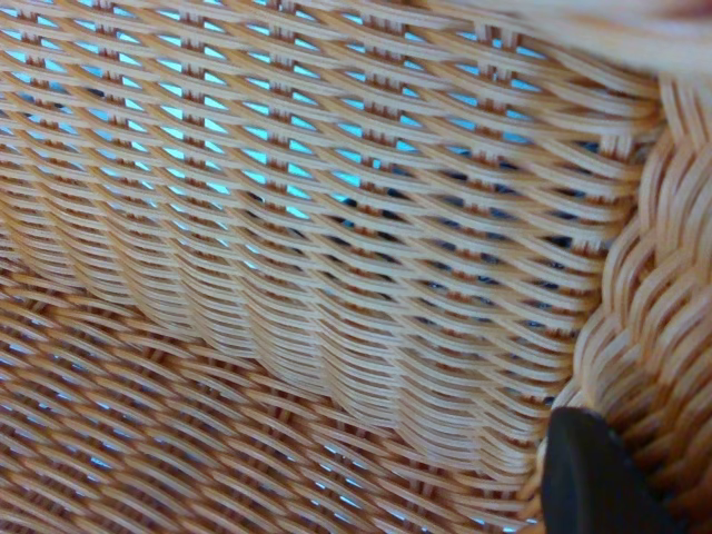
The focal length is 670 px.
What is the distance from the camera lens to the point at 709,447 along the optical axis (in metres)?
0.106

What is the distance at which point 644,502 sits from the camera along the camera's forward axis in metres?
0.092

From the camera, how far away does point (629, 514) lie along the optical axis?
0.292 ft

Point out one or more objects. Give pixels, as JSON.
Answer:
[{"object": "weave", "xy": [313, 256]}]
